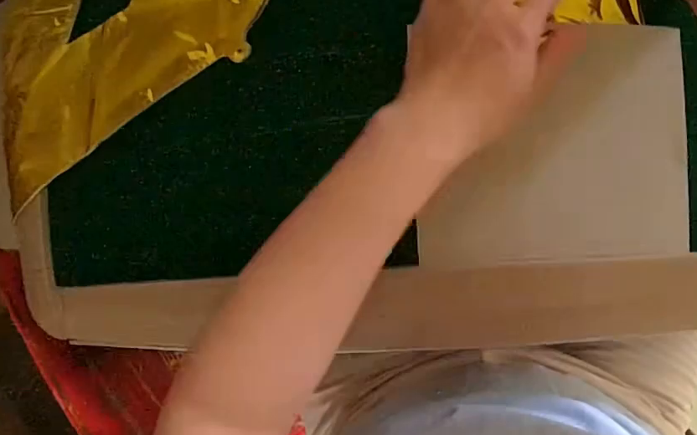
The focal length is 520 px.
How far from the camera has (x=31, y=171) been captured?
39.2 centimetres

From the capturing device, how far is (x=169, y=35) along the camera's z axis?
0.368m

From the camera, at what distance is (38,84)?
0.390m

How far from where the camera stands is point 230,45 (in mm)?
359

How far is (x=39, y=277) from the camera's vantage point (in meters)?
0.393

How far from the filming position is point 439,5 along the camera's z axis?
279mm

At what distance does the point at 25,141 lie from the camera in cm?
39.4
